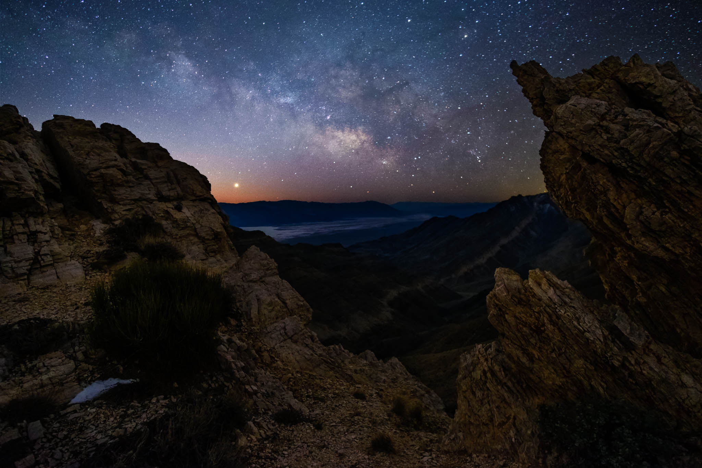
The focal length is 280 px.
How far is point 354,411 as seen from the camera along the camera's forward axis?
875cm

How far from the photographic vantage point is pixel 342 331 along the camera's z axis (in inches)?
1868

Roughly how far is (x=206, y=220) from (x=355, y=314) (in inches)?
1686

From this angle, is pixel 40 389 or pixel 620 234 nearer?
pixel 40 389

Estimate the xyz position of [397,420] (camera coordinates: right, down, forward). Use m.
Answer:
(1.51, 6.06, 8.99)

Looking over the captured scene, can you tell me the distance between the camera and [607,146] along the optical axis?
8461 millimetres

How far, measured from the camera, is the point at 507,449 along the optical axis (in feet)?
22.4

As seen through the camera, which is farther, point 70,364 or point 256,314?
point 256,314

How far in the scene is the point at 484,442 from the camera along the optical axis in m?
7.41

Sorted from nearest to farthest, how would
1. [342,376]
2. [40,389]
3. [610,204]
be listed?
[40,389]
[610,204]
[342,376]

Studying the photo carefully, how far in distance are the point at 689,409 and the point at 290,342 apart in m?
11.1

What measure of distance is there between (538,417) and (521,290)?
3.15 meters

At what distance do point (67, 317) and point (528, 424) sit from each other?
468 inches

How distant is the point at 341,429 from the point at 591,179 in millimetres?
11105

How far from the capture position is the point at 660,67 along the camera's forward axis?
10.8 meters

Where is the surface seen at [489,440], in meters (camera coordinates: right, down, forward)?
(3.71, 5.51, 7.41)

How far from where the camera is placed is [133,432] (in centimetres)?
435

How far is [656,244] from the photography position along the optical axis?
816 cm

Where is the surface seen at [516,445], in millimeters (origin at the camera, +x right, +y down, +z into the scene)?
(3999, 5122, 6703)

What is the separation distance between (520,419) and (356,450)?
4291 mm

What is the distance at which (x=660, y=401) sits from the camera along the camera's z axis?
6.20 meters

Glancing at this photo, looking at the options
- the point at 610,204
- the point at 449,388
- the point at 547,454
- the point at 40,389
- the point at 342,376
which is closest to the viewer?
the point at 40,389

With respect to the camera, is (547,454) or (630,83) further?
(630,83)
